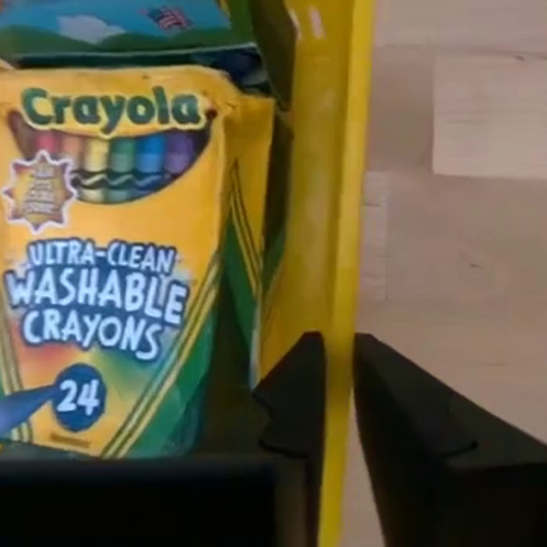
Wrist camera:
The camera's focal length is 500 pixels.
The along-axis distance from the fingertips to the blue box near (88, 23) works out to 1.3 centimeters.
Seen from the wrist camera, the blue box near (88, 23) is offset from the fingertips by 5.2 centimeters to the left.
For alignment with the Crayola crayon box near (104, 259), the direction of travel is left.
